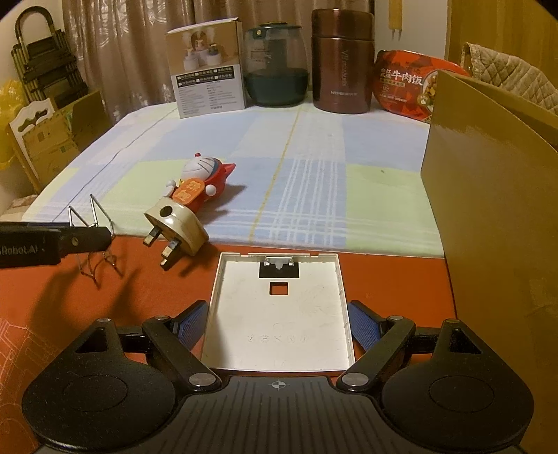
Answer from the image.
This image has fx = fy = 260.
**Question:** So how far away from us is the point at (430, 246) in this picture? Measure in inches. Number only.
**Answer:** 7.6

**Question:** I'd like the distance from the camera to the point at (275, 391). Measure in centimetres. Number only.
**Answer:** 5.5

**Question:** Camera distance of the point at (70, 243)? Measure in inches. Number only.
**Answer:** 4.7

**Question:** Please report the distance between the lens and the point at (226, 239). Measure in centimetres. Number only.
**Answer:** 21.4

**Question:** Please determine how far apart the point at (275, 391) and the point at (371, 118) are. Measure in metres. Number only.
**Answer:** 0.443

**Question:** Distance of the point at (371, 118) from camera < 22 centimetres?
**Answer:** No

